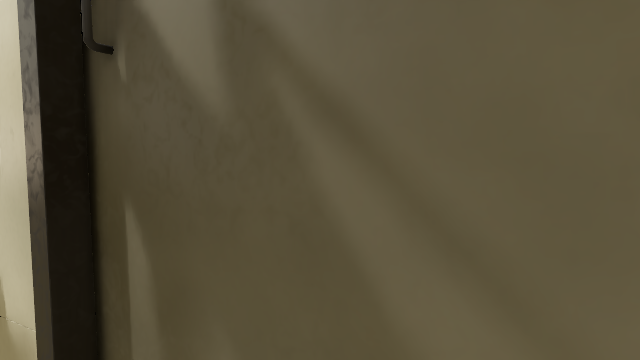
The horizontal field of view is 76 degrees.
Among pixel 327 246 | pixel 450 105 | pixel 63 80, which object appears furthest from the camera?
pixel 63 80

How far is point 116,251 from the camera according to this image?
675mm

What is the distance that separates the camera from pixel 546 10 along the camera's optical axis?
329 millimetres

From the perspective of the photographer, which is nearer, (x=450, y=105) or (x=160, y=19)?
(x=450, y=105)

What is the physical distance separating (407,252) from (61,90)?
0.61 metres

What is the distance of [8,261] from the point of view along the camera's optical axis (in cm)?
74.1

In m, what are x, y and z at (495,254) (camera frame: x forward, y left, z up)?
(0.359, -0.154, -0.065)

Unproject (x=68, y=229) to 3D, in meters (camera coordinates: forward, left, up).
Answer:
(0.671, 0.414, -0.081)

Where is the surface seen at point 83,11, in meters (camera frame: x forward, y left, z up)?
(0.616, 0.357, 0.254)

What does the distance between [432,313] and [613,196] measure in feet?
0.60

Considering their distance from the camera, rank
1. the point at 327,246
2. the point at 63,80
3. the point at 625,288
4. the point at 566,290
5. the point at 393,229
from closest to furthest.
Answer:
the point at 625,288 → the point at 566,290 → the point at 393,229 → the point at 327,246 → the point at 63,80

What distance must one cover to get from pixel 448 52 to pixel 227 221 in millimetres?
335

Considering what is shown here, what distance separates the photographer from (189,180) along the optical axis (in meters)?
0.57

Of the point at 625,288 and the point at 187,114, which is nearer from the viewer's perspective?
the point at 625,288

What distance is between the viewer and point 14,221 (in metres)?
0.72

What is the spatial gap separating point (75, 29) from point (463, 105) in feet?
2.13

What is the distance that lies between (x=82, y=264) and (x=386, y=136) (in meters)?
0.58

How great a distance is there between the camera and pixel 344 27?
42.7cm

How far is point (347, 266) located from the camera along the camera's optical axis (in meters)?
0.44

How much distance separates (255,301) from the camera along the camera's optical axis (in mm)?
514

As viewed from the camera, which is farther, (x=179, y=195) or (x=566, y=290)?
(x=179, y=195)

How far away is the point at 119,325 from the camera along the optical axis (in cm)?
68.1

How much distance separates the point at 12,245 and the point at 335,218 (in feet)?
2.09
